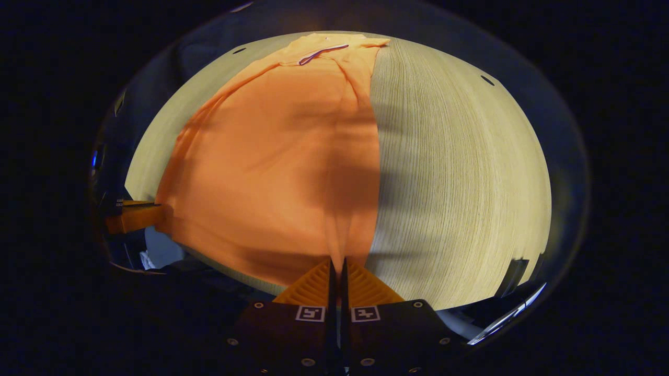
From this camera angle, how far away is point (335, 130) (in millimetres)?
164

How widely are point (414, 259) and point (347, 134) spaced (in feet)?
0.51

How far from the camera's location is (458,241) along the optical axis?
13.5cm

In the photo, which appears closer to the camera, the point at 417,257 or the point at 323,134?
the point at 417,257

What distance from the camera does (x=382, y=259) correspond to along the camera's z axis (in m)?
0.14

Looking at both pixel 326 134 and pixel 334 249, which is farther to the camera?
pixel 326 134

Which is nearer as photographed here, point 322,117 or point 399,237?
point 399,237

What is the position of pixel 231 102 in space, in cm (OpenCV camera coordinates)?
(-15.7, -15.5, 18.1)

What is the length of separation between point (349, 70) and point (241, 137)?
183 millimetres

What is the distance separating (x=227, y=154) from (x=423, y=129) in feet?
0.77

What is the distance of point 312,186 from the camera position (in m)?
0.15

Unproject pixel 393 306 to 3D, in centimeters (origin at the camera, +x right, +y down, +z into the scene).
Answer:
(3.0, 6.8, 6.5)

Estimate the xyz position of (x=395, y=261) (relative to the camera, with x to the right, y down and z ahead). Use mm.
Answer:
(56, 74, 138)

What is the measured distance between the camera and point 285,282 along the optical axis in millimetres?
140

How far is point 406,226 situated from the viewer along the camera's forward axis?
0.14 m

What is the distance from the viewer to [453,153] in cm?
15.8

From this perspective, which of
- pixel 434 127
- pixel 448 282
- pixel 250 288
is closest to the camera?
pixel 448 282

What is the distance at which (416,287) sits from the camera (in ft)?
0.42

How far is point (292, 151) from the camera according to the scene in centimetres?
16.1

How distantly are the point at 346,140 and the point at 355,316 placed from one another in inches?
6.39

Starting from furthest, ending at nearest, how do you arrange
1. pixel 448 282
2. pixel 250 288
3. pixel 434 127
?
pixel 434 127
pixel 250 288
pixel 448 282

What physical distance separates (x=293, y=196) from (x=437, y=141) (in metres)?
0.17

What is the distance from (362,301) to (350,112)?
195 millimetres
